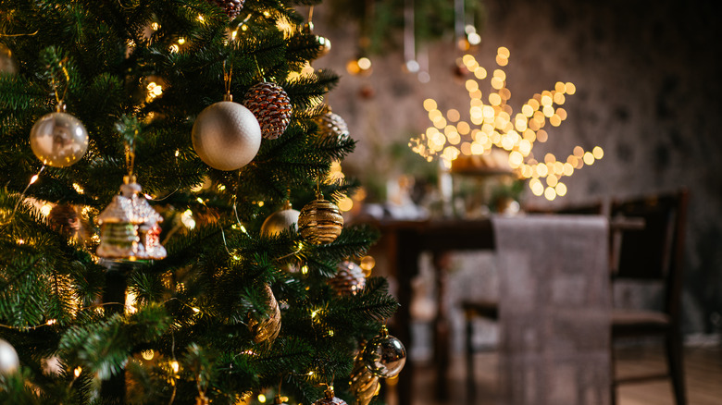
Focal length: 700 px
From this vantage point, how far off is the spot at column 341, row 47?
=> I'd estimate 11.0 feet.
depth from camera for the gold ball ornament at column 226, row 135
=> It's roughly 2.5 feet from the lens.
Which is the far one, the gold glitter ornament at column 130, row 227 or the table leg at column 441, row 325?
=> It would be the table leg.
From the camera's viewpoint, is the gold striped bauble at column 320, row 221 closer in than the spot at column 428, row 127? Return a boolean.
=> True
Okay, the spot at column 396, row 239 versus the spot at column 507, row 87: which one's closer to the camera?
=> Should be the spot at column 396, row 239.
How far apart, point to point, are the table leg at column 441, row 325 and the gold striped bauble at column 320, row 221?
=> Somewhere around 6.5 feet.
